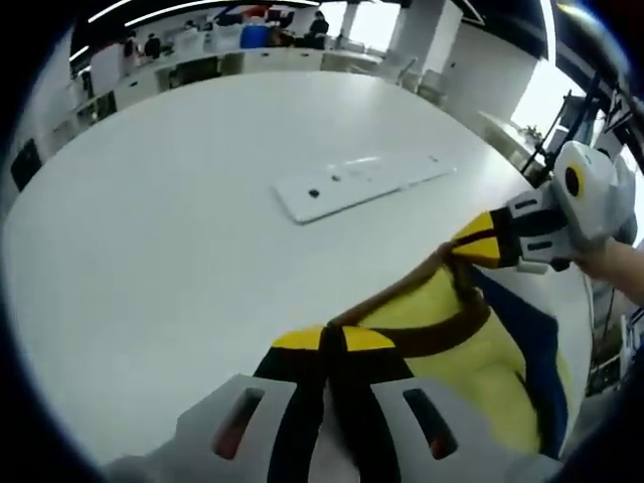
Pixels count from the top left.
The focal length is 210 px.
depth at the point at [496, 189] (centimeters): 32.5
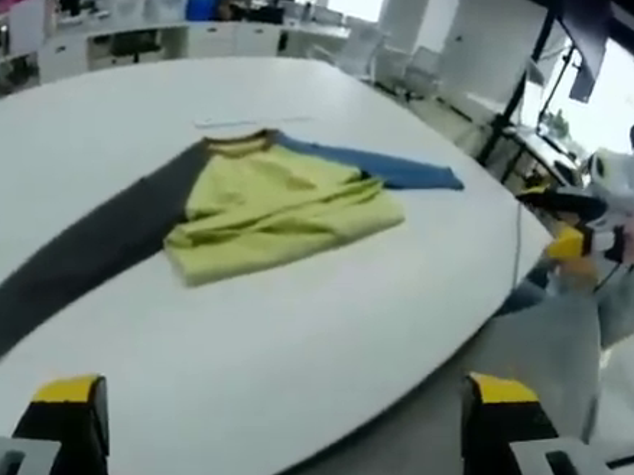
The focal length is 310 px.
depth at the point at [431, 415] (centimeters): 28.9
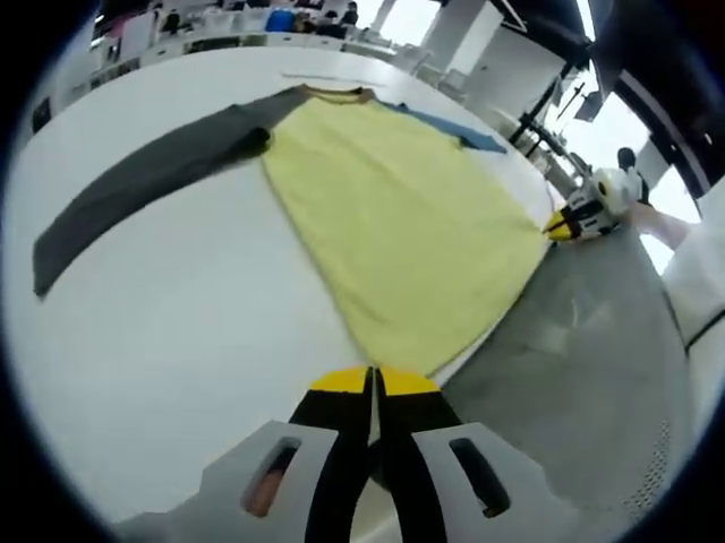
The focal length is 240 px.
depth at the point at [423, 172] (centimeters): 27.7
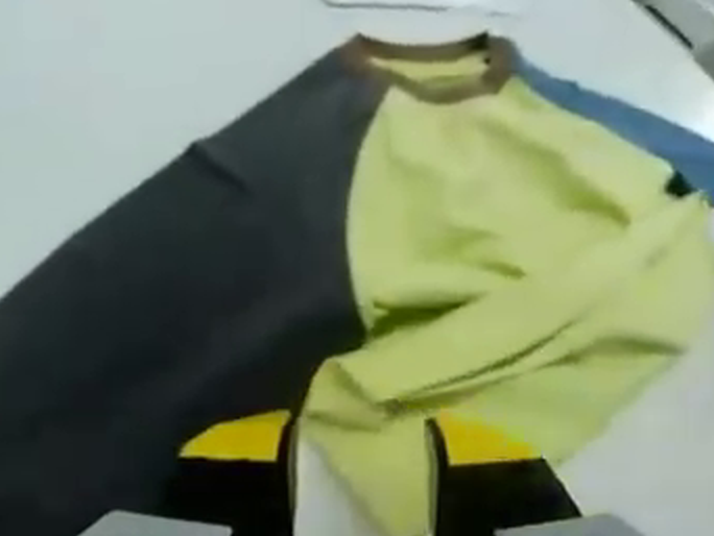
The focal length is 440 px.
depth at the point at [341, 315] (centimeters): 18.5
